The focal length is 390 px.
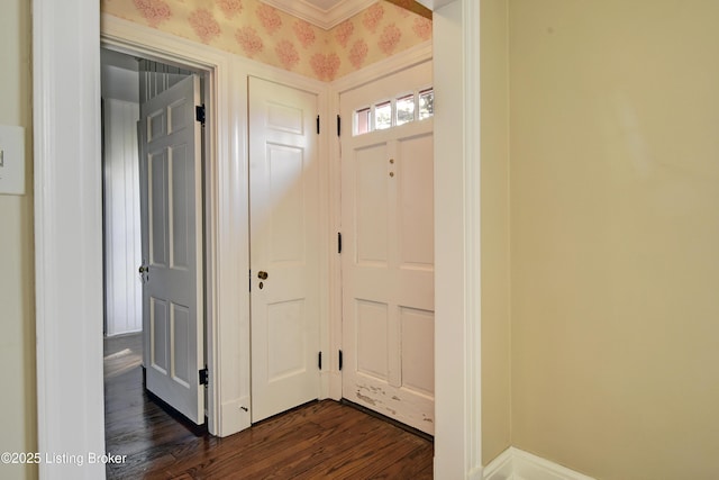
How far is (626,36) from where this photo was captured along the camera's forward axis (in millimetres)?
1486

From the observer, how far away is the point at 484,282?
5.40ft

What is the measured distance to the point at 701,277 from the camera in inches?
52.7

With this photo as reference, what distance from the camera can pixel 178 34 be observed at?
80.3 inches

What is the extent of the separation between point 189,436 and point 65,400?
190 cm

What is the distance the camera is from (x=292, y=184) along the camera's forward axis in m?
2.58

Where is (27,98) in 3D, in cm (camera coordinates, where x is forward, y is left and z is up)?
(63, 54, 23)

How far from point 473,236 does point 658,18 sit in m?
1.02

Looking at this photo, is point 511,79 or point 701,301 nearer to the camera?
point 701,301

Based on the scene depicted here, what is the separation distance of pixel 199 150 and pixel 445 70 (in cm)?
148

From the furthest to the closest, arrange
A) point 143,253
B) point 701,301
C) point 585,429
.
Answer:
point 143,253
point 585,429
point 701,301

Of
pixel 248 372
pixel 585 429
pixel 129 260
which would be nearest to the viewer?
pixel 585 429

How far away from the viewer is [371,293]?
8.28ft

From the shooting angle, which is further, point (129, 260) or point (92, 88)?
point (129, 260)

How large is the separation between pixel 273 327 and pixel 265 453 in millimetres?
710

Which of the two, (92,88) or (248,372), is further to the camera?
(248,372)

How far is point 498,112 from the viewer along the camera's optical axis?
1.74 metres

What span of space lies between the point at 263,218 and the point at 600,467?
2067 mm

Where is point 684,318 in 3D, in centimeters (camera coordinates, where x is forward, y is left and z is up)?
(137, -115, -28)

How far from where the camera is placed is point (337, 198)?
2713mm

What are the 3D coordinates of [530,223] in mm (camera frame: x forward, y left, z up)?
(1739, -764, 75)

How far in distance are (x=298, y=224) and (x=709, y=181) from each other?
80.9 inches

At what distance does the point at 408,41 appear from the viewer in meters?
2.28
